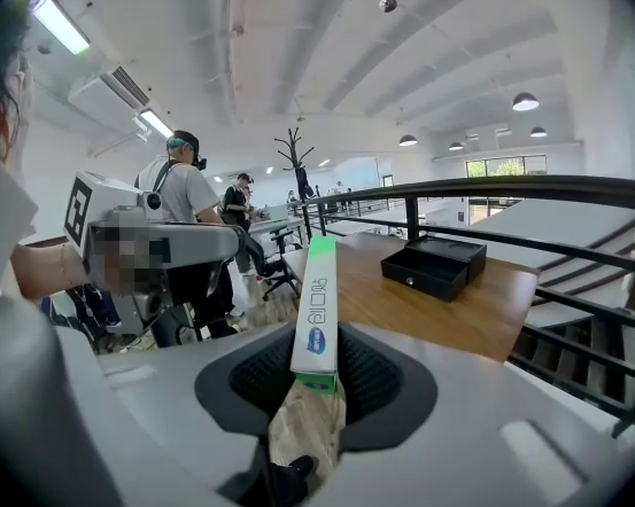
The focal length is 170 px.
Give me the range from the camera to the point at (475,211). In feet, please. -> 14.4 feet
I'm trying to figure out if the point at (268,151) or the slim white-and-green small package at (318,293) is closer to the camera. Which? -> the slim white-and-green small package at (318,293)
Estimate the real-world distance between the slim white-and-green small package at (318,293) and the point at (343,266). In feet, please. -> 1.9 feet
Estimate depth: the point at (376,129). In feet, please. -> 14.0 feet
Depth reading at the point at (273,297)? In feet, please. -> 6.5 feet
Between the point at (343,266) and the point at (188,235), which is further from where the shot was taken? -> the point at (343,266)
